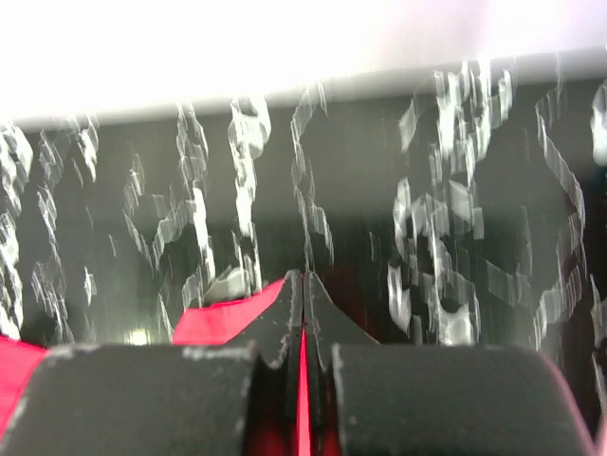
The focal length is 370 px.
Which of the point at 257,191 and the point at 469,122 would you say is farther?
the point at 257,191

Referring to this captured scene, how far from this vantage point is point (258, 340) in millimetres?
82

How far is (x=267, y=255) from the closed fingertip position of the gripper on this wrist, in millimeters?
103

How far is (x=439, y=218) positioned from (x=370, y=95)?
91 millimetres

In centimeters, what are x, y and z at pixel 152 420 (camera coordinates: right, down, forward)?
(-1.3, 1.6, 3.1)

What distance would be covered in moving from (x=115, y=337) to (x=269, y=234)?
14.0 centimetres

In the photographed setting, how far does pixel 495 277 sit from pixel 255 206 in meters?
0.16

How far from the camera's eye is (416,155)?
232 millimetres

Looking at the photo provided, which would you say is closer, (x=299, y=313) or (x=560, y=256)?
(x=299, y=313)

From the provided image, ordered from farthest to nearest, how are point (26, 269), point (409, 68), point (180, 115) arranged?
point (26, 269)
point (180, 115)
point (409, 68)

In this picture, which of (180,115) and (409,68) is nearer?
(409,68)

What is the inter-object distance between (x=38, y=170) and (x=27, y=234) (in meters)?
0.05

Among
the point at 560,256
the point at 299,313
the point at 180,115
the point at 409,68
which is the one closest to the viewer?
the point at 299,313

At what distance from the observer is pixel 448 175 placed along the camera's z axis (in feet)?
0.74

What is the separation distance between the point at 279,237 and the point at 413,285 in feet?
0.30

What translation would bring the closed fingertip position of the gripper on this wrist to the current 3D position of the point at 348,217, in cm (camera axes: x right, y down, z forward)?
(2.8, -2.9, 9.0)

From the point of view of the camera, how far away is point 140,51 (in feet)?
0.93

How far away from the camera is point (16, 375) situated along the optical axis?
28.2 centimetres

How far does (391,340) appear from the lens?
0.744ft

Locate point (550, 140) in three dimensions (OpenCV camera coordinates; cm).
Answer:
(14.3, -5.4, 21.6)

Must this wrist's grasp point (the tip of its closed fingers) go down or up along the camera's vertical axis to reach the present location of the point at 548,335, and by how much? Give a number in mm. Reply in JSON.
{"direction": "down", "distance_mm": 39}

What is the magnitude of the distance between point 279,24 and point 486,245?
20.4 centimetres

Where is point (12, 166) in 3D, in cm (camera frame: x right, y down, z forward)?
(-24.5, -5.4, 30.5)

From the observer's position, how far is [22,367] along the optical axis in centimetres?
28.2

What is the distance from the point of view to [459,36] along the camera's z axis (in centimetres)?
23.1

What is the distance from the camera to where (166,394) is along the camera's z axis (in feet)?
0.10

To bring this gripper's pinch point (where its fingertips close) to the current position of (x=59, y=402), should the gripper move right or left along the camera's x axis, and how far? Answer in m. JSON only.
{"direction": "left", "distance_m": 0.019}
